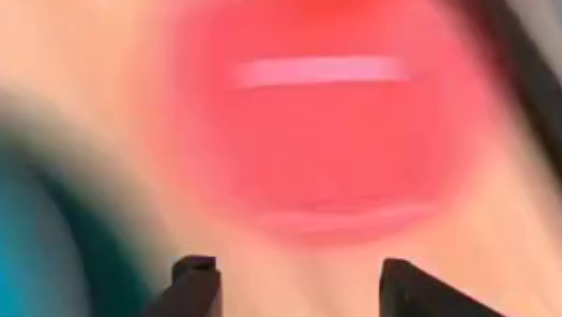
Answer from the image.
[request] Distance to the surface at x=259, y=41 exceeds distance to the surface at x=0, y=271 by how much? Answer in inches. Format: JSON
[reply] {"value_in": 3.6}
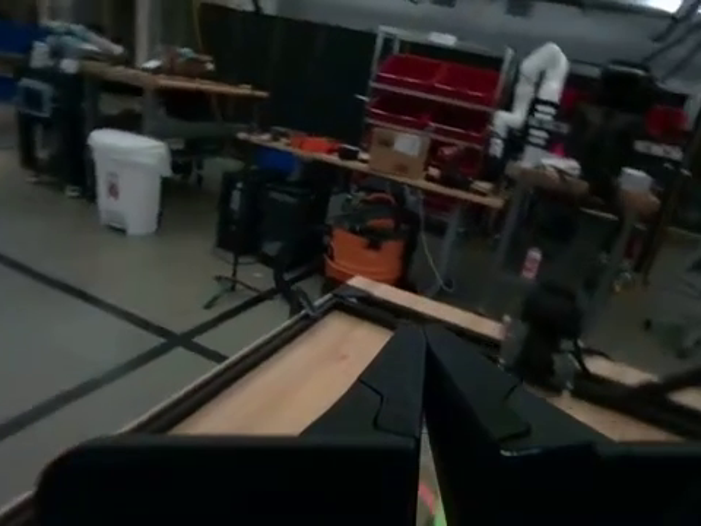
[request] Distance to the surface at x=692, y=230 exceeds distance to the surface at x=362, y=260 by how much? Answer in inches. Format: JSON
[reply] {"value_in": 33.2}
